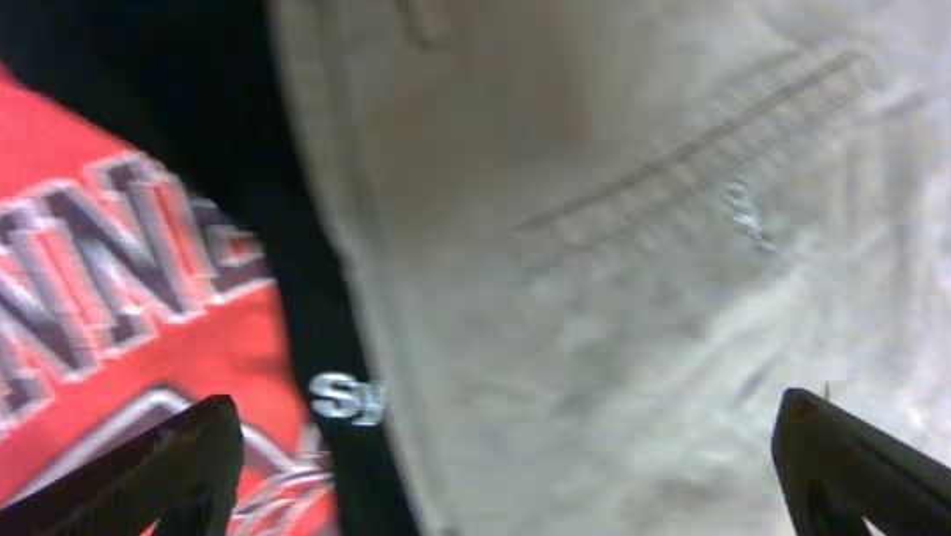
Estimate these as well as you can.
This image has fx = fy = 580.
Which half of the frame is the better place to drop a tool that must not touch the part of the black garment at pixel 136,36, left or right?

Right.

Would the centre of the photo get closer to the black garment at pixel 136,36 if the black garment at pixel 136,36 were nudged slightly rightward?

Yes.

Cutting the print down the middle and keeping only the left piece, would you still have most of the red white-printed T-shirt at pixel 64,338?

Yes.

